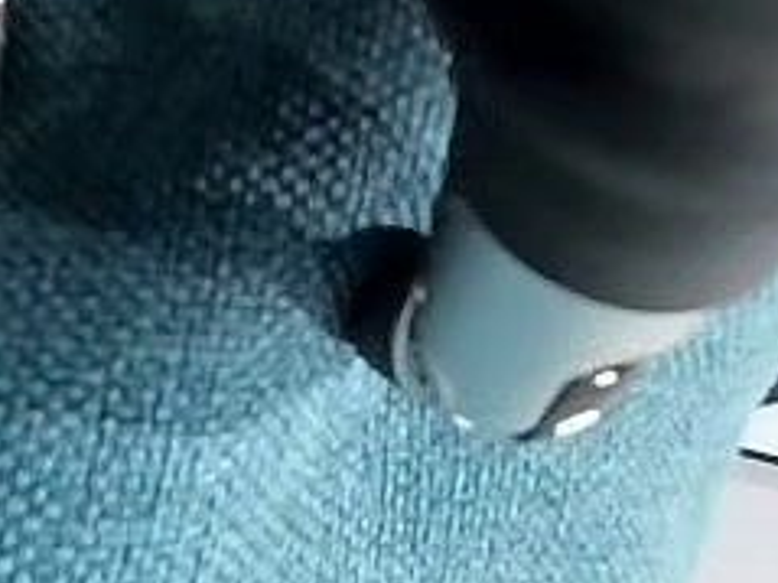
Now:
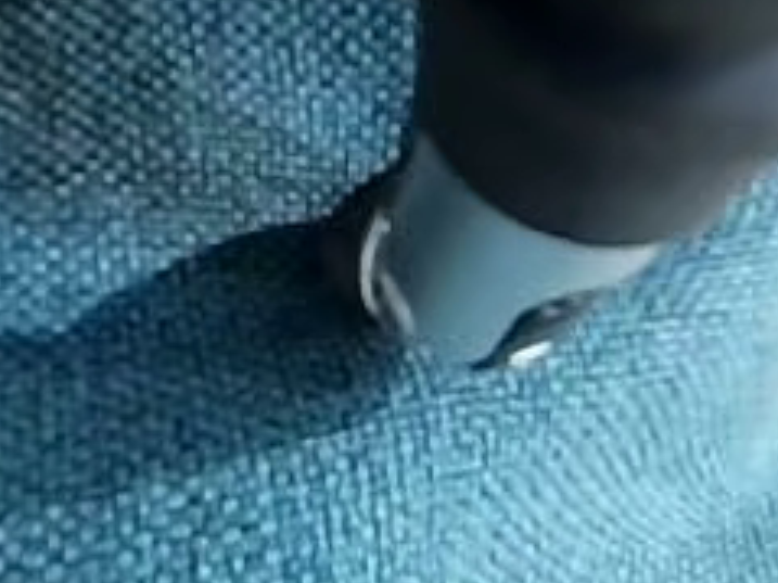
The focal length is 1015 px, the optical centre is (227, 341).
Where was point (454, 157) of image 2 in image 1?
on the gripper
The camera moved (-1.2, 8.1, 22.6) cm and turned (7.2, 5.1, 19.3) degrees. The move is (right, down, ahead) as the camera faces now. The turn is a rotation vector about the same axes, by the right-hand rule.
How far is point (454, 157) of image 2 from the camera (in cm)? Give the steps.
Same point in image 1: it moves with the camera, so can't triangulate
Estimated depth ~ 7.9 cm
